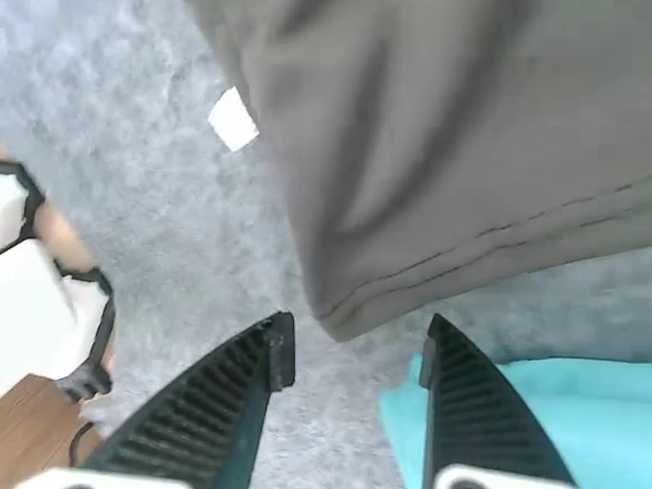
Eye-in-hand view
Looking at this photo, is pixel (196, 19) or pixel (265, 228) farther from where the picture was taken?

pixel (265, 228)

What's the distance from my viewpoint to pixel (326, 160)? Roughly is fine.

approx. 15 centimetres

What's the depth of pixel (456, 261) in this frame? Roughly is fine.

approx. 16 centimetres

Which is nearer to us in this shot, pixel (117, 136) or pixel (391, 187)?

pixel (391, 187)

